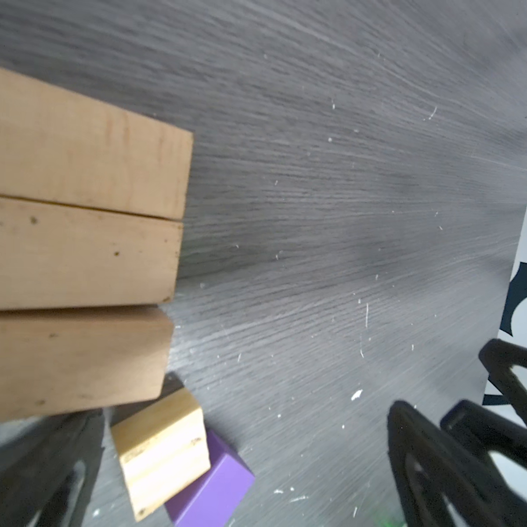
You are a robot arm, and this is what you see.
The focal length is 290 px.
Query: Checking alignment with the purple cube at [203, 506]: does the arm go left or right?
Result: left
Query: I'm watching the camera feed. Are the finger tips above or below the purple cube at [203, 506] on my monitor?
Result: above
